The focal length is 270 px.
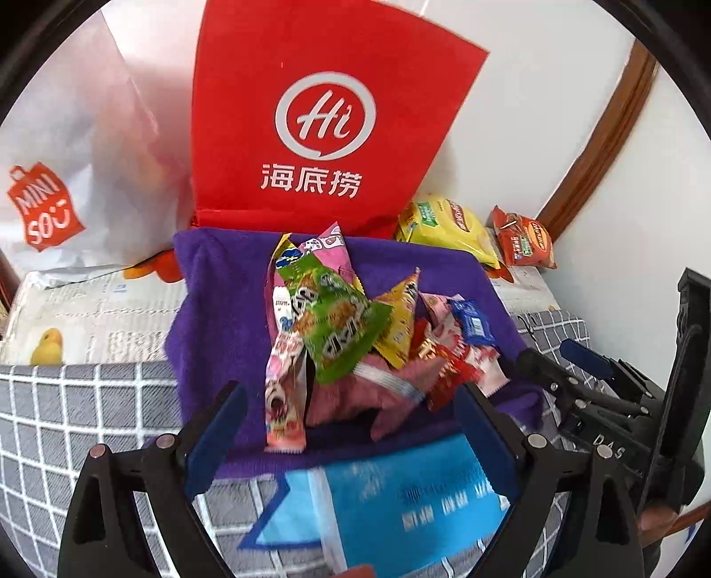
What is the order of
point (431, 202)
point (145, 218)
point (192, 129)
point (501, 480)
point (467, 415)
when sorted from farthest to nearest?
point (431, 202) > point (145, 218) > point (192, 129) > point (467, 415) > point (501, 480)

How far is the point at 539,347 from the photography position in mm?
328

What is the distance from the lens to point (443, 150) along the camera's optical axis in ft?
1.167

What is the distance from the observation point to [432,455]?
15.2 cm

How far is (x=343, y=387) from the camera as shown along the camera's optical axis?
0.583ft

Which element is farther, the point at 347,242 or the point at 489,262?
the point at 489,262

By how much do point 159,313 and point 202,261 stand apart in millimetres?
66

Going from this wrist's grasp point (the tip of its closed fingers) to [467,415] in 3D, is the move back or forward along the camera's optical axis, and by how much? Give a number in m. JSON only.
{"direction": "back", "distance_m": 0.035}

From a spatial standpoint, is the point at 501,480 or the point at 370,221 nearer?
the point at 501,480

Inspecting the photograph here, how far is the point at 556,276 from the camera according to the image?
534 millimetres

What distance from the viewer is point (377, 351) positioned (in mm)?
191

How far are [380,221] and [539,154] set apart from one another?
0.406 metres

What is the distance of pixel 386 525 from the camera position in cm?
11.8

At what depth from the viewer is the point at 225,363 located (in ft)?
0.619

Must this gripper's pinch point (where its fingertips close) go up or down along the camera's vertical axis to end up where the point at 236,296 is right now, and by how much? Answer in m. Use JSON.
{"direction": "up", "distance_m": 0.046}

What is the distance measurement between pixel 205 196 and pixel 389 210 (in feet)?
0.629

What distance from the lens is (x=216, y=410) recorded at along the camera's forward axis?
83mm

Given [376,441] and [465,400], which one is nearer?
[465,400]

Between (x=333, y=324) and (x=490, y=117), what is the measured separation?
0.413 metres

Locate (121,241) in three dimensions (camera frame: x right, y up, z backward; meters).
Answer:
(-0.220, 0.065, -0.187)

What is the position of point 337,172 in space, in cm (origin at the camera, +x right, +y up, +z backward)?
(-1.3, 12.8, -23.3)

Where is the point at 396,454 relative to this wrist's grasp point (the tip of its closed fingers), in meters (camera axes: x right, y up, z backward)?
(0.029, -0.056, -0.022)

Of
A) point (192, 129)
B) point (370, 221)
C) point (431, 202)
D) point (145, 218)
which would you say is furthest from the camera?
point (431, 202)

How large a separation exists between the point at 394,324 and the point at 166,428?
19.2 centimetres

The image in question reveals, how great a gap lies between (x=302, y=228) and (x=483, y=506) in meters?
0.298

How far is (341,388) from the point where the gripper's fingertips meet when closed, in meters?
0.052

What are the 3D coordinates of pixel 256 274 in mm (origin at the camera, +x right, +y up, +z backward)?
(-89, 32, -246)
